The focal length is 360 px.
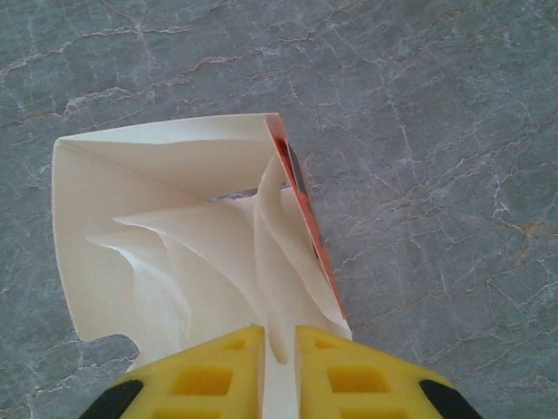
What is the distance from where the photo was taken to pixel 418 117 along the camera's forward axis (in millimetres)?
214

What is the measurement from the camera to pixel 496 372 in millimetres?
195

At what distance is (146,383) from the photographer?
0.063 metres

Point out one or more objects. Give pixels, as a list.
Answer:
- coffee filter (199, 258)

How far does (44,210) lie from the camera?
0.678ft

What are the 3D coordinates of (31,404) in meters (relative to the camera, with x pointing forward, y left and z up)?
(0.193, 0.136, -0.107)

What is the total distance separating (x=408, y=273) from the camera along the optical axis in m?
0.202

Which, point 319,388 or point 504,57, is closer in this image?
point 319,388

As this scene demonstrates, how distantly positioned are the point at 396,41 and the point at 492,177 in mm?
102

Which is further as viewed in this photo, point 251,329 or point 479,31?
point 479,31

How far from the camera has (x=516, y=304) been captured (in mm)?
200

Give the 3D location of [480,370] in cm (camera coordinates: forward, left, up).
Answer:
(19.5, -11.2, -9.0)

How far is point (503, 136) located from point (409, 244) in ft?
0.291

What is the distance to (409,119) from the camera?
0.702ft

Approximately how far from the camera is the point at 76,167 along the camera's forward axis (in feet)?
0.283

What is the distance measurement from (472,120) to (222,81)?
15.5 centimetres

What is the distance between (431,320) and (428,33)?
0.576 feet
